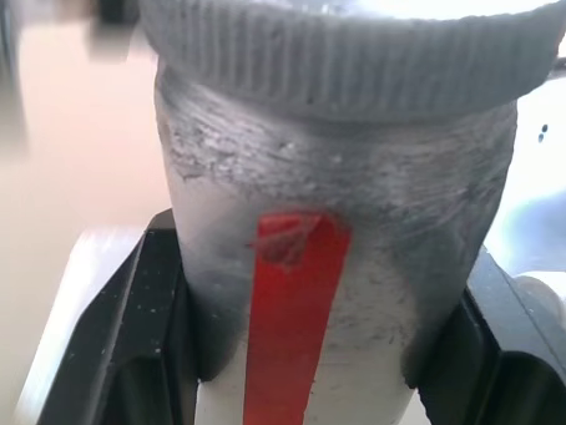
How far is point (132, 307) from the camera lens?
6.4 centimetres

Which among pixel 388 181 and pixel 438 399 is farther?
pixel 438 399

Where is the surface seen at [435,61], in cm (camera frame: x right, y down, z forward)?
(1.5, -1.5, 5.0)

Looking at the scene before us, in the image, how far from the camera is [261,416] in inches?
3.03

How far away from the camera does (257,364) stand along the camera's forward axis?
0.223 feet

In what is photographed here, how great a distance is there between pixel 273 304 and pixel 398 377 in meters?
0.03

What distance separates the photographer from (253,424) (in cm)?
7.9

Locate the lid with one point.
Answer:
[355, 4]

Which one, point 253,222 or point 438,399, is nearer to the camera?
point 253,222

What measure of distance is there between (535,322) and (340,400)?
0.03m

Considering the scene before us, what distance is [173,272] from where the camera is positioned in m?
0.07

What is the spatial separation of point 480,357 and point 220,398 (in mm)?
41

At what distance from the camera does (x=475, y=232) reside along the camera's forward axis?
0.204 feet

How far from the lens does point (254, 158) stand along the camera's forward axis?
0.177ft

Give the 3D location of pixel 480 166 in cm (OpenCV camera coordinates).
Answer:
(2.3, -0.5, 5.8)

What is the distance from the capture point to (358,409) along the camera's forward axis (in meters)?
0.08

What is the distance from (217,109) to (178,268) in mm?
27
